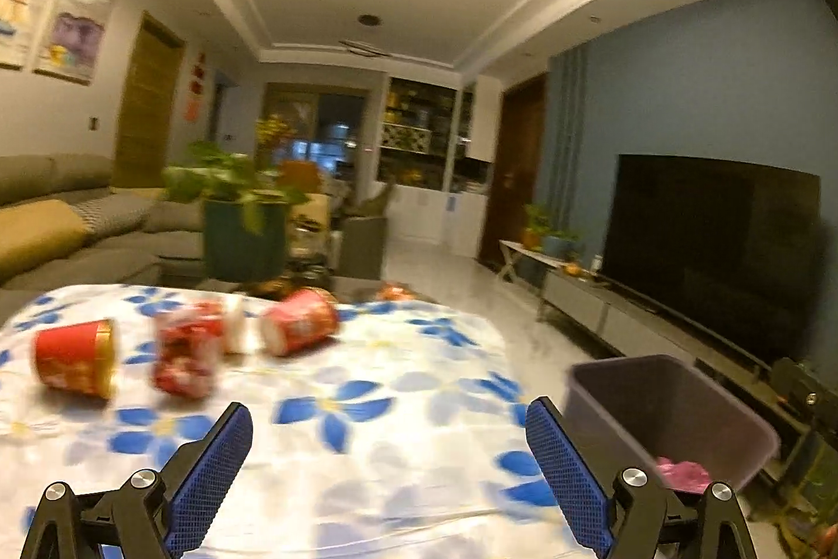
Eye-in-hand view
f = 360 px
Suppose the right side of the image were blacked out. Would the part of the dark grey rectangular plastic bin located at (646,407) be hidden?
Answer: yes
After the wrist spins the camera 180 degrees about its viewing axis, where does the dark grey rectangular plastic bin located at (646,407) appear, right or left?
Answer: left
